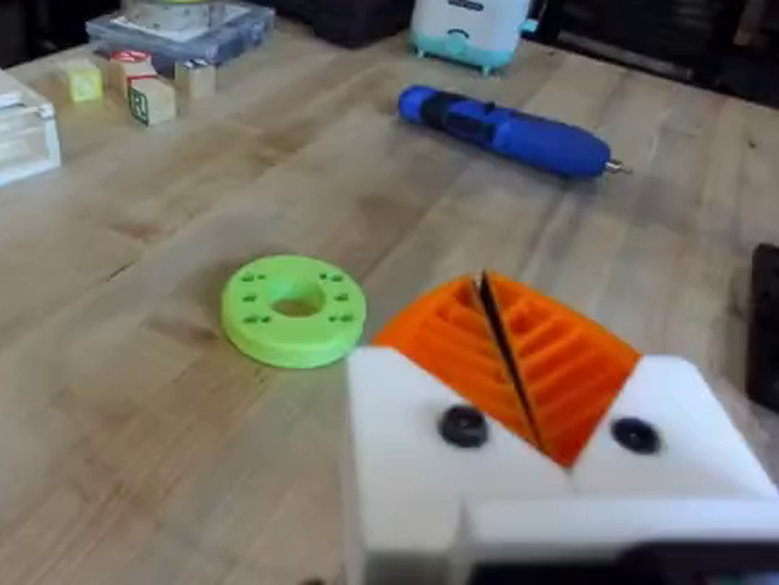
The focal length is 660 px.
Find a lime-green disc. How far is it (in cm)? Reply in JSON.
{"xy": [293, 297], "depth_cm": 42.4}
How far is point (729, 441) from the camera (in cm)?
11.2
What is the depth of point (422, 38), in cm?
81.1
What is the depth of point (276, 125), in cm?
62.9
